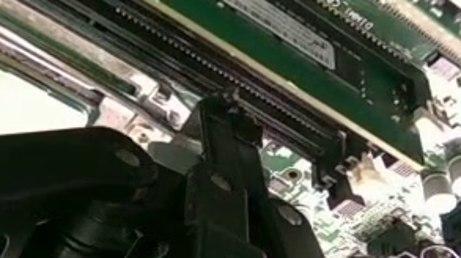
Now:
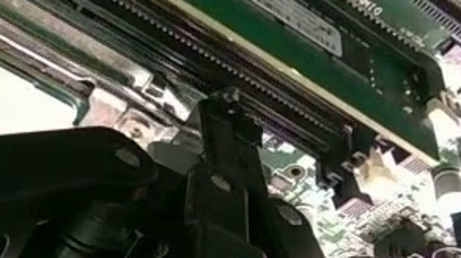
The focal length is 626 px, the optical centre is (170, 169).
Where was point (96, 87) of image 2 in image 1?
[106, 95]
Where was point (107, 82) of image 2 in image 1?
[116, 91]
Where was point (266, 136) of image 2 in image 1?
[265, 140]
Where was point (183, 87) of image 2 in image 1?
[187, 95]
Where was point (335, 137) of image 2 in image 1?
[330, 142]
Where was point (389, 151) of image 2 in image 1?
[379, 156]
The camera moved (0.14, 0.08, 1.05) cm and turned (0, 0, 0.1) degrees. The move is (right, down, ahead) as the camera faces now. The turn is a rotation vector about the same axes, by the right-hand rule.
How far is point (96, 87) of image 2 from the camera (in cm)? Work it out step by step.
In image 1: (106, 95)
Lens distortion: small
With the camera's turn undone = (106, 95) rotated by (0, 0, -0.1) degrees = (106, 95)
Shift in x = 106 - 96 = 10 px
Pixels from centre = 106 - 170 = -64 px
Depth = (focal length · move right - pixels from centre · move ahead) / shift = (626 · 0.14 - (-64) · 1.05) / 10 = (87.64 - (-67.2)) / 10 = 154.84 / 10 = 15.5 cm
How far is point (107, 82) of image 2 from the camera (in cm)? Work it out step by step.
In image 1: (116, 91)
Lens distortion: small
With the camera's turn undone = (116, 91) rotated by (0, 0, -0.1) degrees = (116, 91)
Shift in x = 116 - 107 = 9 px, too small to triangulate
Depth ≈ 15.6 cm
